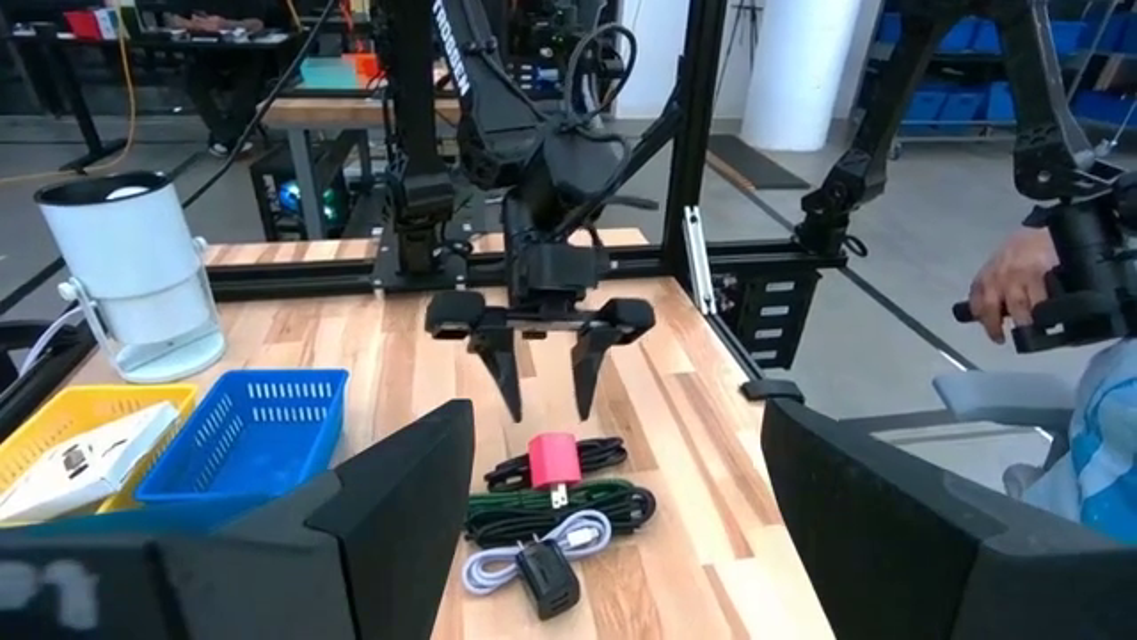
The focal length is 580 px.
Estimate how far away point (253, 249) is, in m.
0.872
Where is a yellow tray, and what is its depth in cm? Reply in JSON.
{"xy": [84, 408], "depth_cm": 49.4}
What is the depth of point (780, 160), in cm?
454.2
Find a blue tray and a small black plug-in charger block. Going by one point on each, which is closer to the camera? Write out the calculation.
Blue tray: at (254, 443), depth ≈ 52.0 cm
Small black plug-in charger block: at (551, 580), depth ≈ 38.4 cm
Depths: 38.4 < 52.0
Closer: small black plug-in charger block
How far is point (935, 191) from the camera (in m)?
4.231
